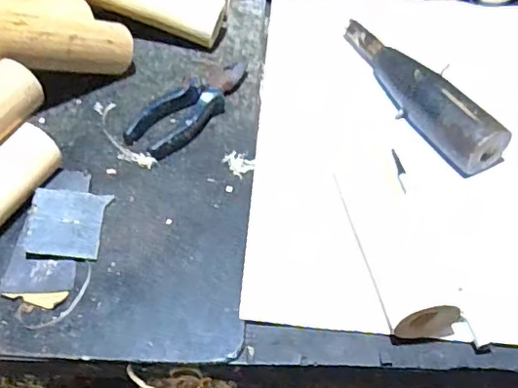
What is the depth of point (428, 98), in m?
0.519
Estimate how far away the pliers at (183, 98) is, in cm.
54.5
